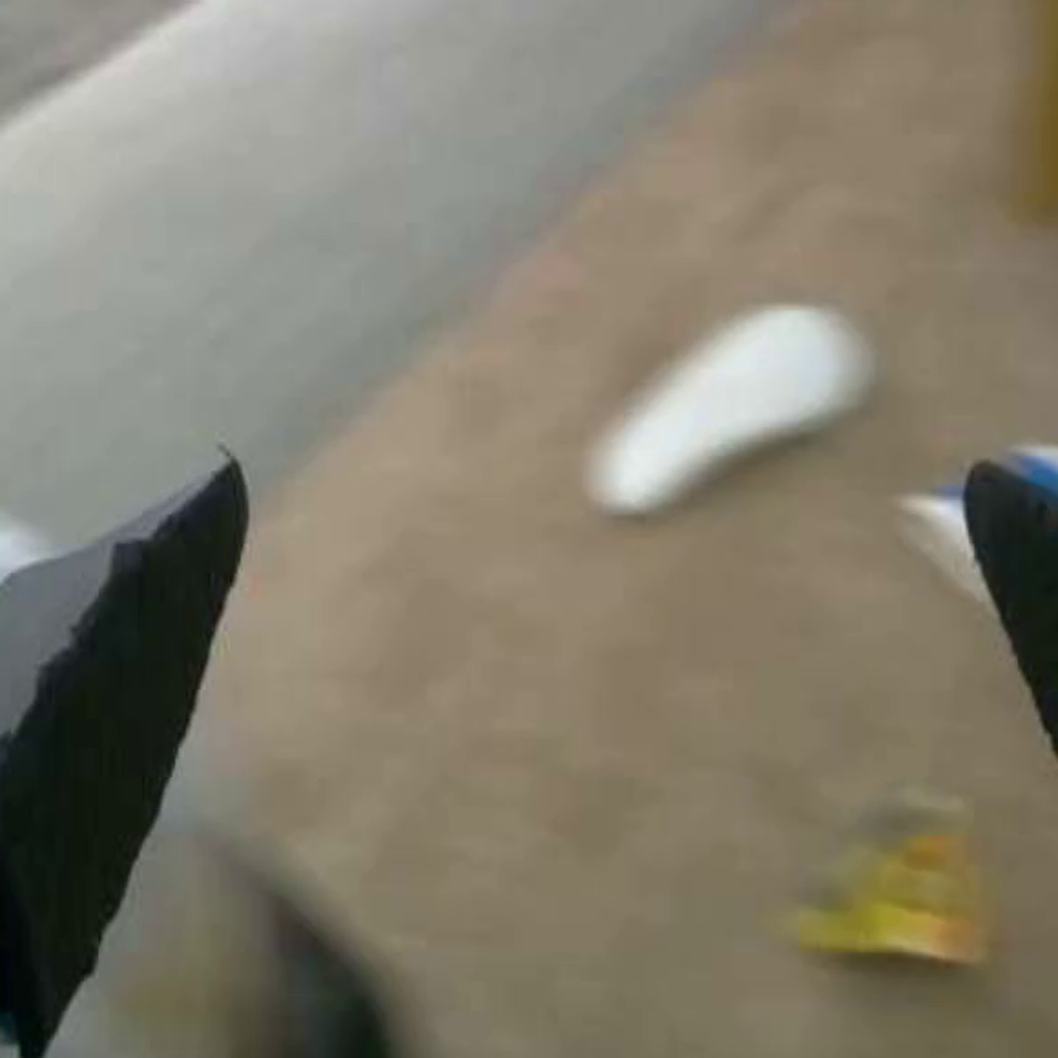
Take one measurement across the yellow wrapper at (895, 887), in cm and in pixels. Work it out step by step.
Actual size ~ 9.3 cm
Edges: (890, 955), (903, 797)
Size in pixels = sqrt((903 - 890)**2 + (955 - 797)**2) = 159 px
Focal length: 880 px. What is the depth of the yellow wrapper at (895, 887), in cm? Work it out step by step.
Depth = focal length * actual size / size in pixels = 880 * 9.3 / 159 = 51.5 cm
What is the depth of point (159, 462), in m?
1.114
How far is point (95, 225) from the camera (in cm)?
171.5
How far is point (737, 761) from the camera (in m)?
0.622
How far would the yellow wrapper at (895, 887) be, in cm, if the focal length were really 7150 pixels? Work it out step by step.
Depth = focal length * actual size / size in pixels = 7150 * 9.3 / 159 = 418.2 cm
